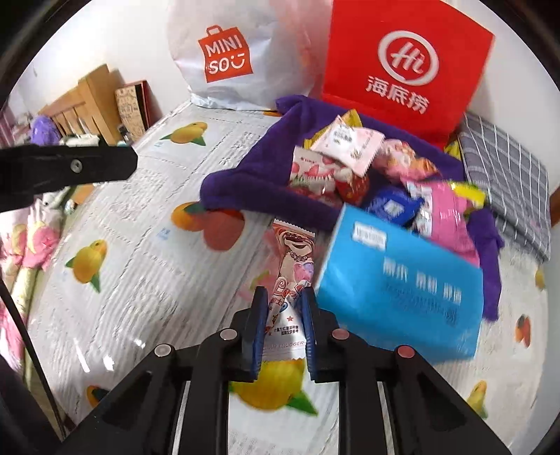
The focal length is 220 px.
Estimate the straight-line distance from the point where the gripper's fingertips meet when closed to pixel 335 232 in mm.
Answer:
59

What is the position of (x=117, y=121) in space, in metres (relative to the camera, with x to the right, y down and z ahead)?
(-0.620, -0.432, 0.529)

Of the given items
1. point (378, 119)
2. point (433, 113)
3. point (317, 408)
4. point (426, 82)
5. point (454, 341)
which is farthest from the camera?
point (378, 119)

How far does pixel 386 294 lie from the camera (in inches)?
5.02

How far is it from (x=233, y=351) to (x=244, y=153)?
0.256 m

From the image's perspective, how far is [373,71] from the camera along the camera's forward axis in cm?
22.1

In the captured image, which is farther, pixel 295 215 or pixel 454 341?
pixel 295 215

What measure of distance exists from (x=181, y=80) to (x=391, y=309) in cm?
68.1

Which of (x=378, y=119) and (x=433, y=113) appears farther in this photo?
(x=378, y=119)

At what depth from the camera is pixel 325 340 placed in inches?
3.01

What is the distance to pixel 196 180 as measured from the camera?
0.805 feet

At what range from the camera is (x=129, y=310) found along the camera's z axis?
6.50 inches

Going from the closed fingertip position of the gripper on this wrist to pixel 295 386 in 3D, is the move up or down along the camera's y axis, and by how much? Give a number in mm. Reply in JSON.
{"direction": "down", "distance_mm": 85}

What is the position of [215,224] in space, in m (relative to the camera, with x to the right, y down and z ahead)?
(-0.072, -0.014, 0.217)

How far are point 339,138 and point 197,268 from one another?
0.635ft

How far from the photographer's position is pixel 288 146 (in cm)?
26.3

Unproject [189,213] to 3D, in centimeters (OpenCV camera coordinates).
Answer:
(-10.5, -2.8, 22.2)

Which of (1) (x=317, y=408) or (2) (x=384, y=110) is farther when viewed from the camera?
(2) (x=384, y=110)

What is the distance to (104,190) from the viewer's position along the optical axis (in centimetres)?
24.0

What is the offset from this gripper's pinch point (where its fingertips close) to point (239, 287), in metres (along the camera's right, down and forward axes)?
(-0.041, 0.007, 0.058)

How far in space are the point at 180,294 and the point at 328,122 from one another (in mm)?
311

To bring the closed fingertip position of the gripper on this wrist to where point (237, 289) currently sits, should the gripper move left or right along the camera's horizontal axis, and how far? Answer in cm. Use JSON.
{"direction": "left", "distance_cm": 4.3}

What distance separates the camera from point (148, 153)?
27.2cm

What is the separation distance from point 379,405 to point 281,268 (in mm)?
86

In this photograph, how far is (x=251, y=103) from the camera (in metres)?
0.322

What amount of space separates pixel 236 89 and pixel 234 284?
30.5 centimetres

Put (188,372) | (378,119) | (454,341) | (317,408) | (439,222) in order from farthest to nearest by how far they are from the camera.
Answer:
(378,119)
(439,222)
(317,408)
(454,341)
(188,372)
